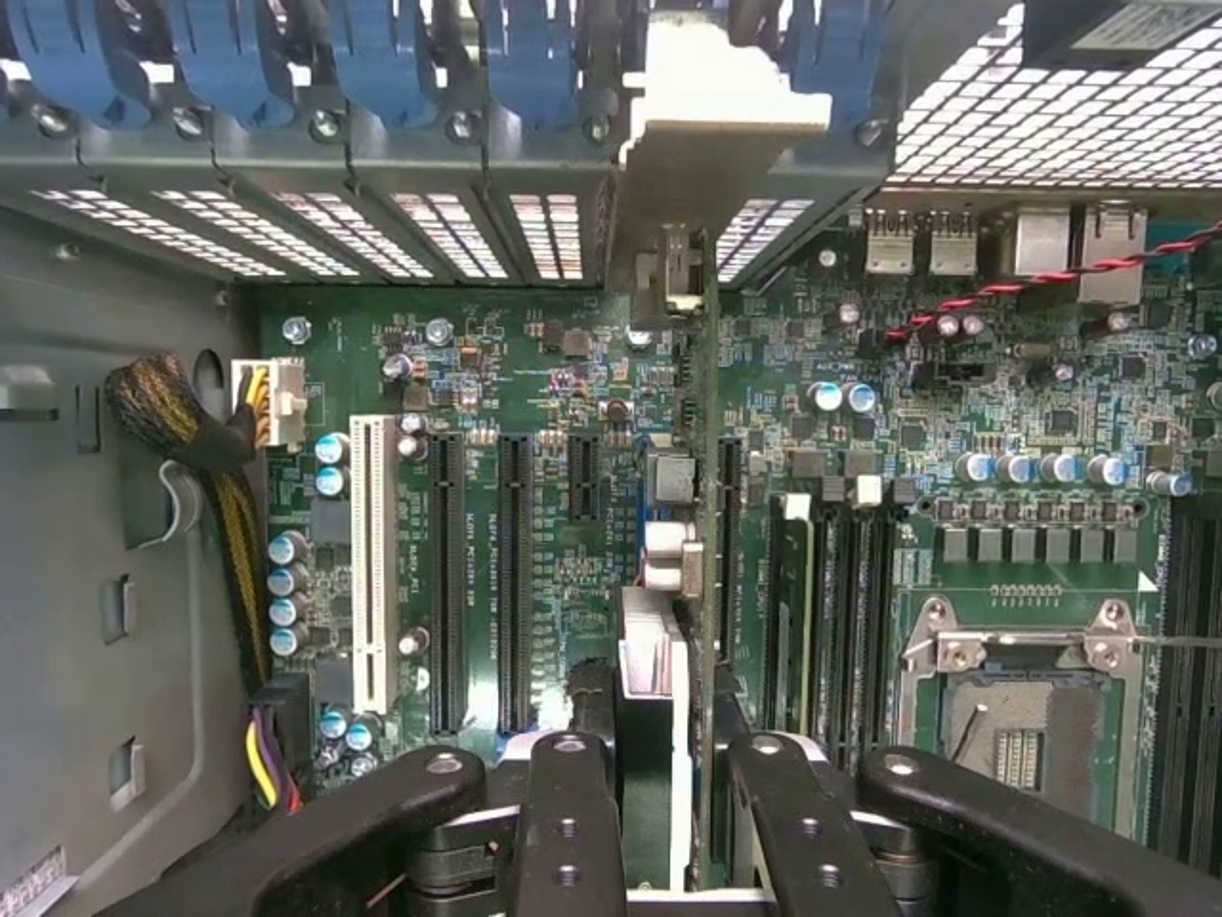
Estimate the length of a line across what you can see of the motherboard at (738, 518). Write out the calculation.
True span ~ 27.7 cm
Edge pixels: (269, 488), (1172, 546)
Span in pixels = sqrt((1172 - 269)**2 + (546 - 488)**2) = 905 px
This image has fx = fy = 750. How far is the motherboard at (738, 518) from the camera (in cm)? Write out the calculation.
Distance = focal length * true span / span in pixels = 750 * 27.7 / 905 = 23.0 cm
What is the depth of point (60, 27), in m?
0.096
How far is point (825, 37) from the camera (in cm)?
9.5
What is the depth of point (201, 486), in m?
0.197
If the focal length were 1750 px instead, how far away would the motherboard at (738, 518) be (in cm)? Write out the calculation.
Distance = focal length * true span / span in pixels = 1750 * 27.7 / 905 = 53.6 cm
